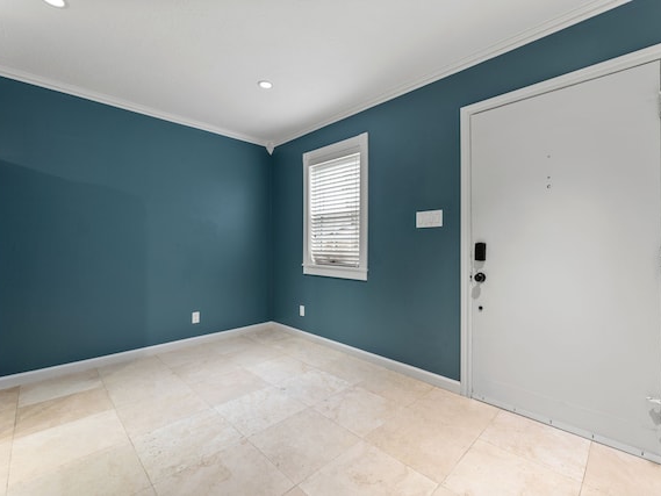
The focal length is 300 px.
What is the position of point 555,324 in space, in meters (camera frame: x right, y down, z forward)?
(1.46, 0.50, 1.93)

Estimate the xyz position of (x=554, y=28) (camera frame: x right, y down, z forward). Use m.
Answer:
(1.43, -1.40, 1.90)

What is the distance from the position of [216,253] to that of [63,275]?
4.68ft

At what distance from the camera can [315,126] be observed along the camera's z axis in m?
3.65

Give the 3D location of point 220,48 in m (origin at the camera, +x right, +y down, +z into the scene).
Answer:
(-0.80, -1.46, 2.26)

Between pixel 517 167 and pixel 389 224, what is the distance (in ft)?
3.77

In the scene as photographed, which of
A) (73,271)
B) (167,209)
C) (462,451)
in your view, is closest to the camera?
(462,451)

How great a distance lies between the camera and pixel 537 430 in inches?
74.9

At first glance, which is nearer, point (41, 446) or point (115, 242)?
point (41, 446)

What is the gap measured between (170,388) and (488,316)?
258 centimetres

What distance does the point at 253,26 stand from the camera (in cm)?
203

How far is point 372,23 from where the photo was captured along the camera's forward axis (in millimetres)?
1976

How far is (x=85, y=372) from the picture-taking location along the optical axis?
2.89 meters

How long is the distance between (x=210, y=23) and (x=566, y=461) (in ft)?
11.0

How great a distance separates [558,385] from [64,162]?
433 cm

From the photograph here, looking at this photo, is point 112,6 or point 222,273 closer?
point 112,6

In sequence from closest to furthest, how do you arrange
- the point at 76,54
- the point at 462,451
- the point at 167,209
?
the point at 462,451, the point at 76,54, the point at 167,209

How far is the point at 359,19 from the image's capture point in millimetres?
1938

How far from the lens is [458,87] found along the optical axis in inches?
94.2

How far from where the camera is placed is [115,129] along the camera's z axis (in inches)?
123

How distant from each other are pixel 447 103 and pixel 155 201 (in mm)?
3073

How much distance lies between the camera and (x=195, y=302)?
12.0ft

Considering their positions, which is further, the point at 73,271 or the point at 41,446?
the point at 73,271
